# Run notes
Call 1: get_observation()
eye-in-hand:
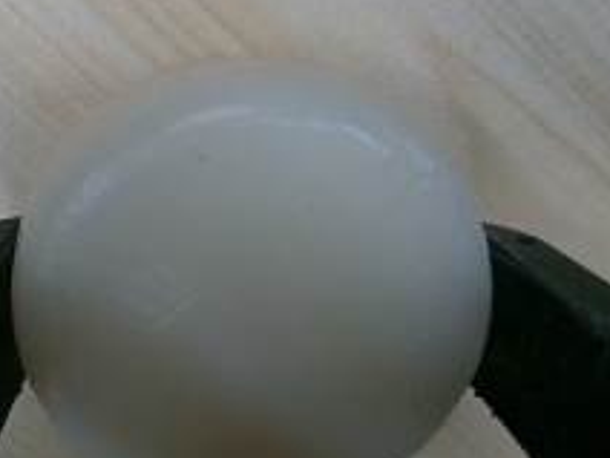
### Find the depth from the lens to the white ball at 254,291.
7 centimeters.

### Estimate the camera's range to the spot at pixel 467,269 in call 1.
8 centimeters.

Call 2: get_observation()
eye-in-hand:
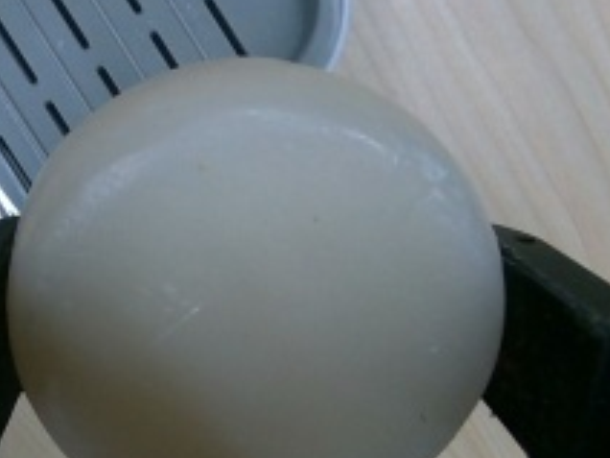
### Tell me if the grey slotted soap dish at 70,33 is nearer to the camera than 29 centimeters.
Yes.

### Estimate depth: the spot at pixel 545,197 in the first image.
13 centimeters.

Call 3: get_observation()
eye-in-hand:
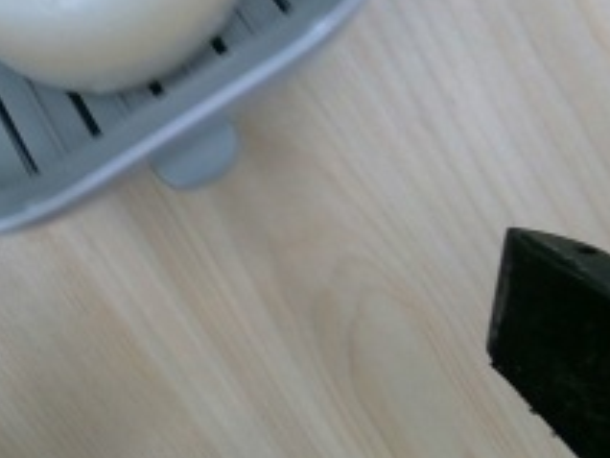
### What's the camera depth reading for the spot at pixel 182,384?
20 centimeters.

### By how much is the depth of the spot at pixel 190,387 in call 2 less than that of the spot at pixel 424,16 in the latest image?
11 centimeters.

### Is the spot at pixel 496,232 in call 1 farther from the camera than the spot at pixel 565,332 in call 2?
Yes.

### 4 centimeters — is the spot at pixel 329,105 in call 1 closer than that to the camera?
No.

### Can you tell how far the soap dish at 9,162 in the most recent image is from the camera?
17 centimeters.

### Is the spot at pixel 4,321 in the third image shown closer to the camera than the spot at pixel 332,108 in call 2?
No.

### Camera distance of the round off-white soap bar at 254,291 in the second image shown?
8 centimeters.

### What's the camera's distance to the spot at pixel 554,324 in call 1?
8 centimeters.

